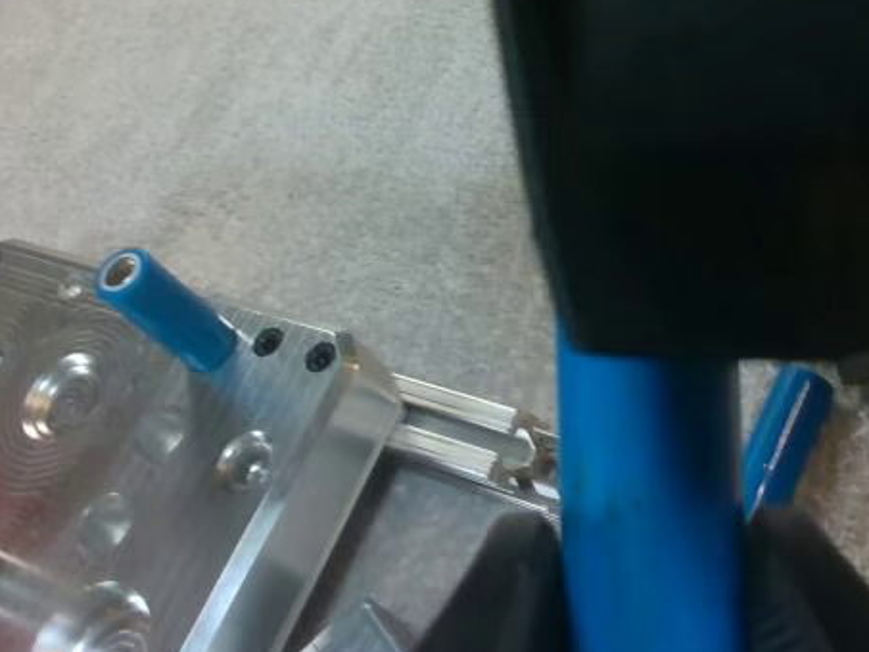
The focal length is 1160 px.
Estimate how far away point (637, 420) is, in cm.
9.1
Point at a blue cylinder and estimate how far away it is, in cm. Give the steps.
Pixel: (133, 284)
Edge pixels: (106, 261), (225, 361)
Size in the image = √((225 - 106)² + (361 - 261)²) = 155 px
Physical size ≈ 4.9 cm
Depth = focal length × physical size / size in the image = 1160 × 4.9 / 155 = 36.7 cm
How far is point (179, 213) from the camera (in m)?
0.505
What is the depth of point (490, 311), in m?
0.424
